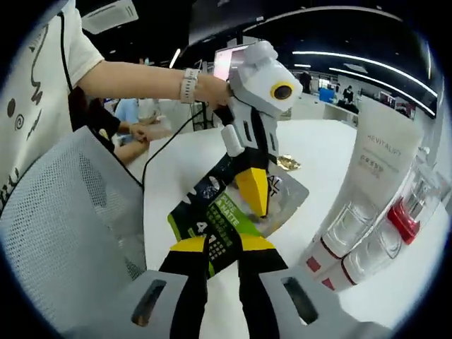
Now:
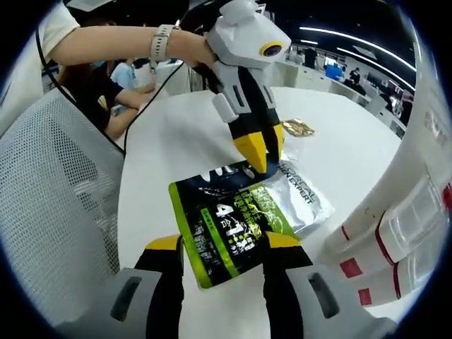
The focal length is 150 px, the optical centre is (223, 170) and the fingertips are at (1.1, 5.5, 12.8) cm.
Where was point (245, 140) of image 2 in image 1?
[247, 175]
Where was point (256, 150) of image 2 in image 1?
[257, 186]
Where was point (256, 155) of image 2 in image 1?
[256, 190]
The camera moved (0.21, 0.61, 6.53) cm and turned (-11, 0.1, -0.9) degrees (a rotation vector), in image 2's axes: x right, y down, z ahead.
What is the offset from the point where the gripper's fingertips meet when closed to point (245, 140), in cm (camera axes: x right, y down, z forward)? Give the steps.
Match in image 1: (247, 175)
Lens distortion: small
Without the rotation = (247, 175) rotated by (11, -0.1, 0.9) degrees = (247, 146)
Parallax in y = 146 - 140 = 6 px, too small to triangulate
Depth by eye ~ 15.1 cm
Right of the camera = (x - centre x) * depth / focal length = (245 - 223) * 15.1 / 150 = 2.2 cm
Down from the camera = (y - centre y) * depth / focal length = (140 - 170) * 15.1 / 150 = -3.0 cm
Offset = (right, down, depth) - fingertips = (2.2, -3.0, 15.1) - (1.1, 5.5, 12.8) = (1.1, -8.5, 2.3) cm
Is that point where the fingertips would close? no
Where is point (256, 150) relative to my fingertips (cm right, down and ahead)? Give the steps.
Match in image 1: (257, 186)
Lens distortion: small
Without the rotation = (257, 186) rotated by (11, -0.1, 0.9) degrees = (257, 158)
Parallax in y = 158 - 150 = 8 px, too small to triangulate
Depth by eye ~ 15.2 cm
Right of the camera = (x - centre x) * depth / focal length = (256 - 223) * 15.2 / 150 = 3.3 cm
Down from the camera = (y - centre y) * depth / focal length = (150 - 170) * 15.2 / 150 = -2.0 cm
Offset = (right, down, depth) - fingertips = (3.3, -2.0, 15.2) - (1.1, 5.5, 12.8) = (2.2, -7.5, 2.4) cm
Is that point where the fingertips would close? no
